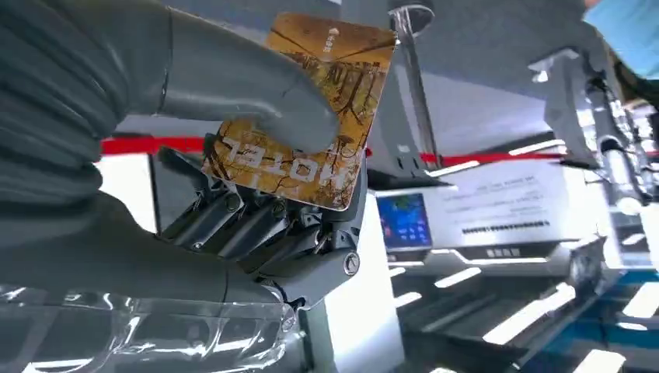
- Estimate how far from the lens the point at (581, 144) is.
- 2560 mm
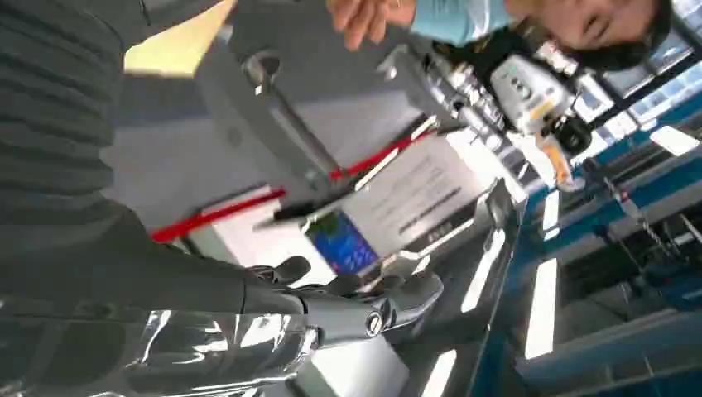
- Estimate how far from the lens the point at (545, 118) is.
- 1789 mm
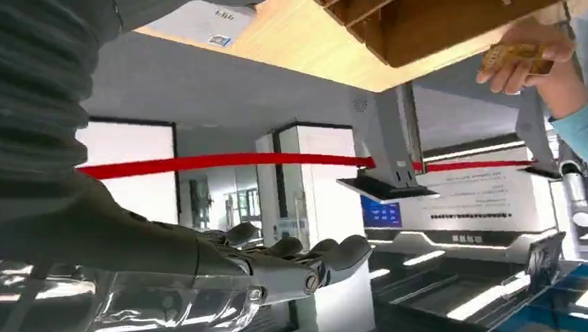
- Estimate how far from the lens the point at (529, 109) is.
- 2730 mm
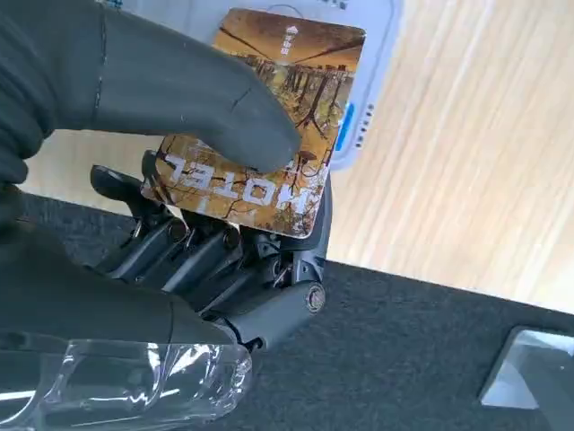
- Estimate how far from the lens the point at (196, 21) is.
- 163 mm
